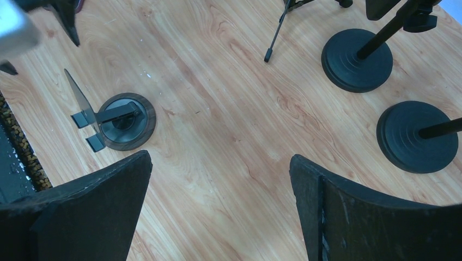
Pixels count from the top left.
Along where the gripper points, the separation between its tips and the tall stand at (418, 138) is 12.6cm.
